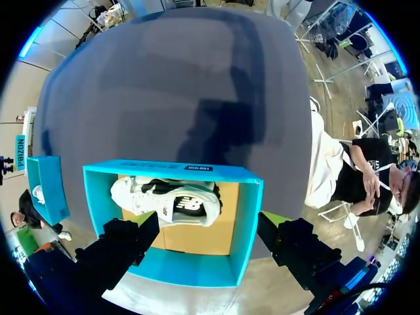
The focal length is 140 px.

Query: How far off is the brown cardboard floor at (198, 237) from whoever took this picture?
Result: Around 36.9 cm.
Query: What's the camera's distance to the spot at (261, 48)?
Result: Around 31.9 cm.
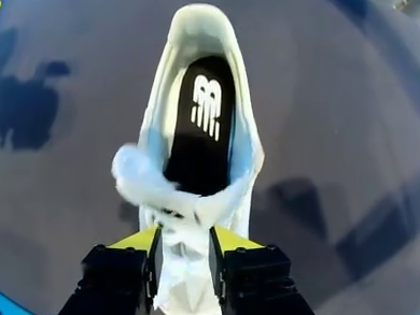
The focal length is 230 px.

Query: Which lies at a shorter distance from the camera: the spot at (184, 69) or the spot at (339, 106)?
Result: The spot at (184, 69).
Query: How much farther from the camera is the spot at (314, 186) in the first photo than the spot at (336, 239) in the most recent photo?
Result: 12.0 cm.
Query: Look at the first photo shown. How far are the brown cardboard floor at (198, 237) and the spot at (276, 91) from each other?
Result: Around 48.7 cm.
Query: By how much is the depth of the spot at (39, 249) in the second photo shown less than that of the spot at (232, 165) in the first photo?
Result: 12.4 cm.
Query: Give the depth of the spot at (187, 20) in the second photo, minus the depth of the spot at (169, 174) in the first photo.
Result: -7.2 cm.
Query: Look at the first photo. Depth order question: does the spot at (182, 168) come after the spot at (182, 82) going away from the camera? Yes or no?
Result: No.
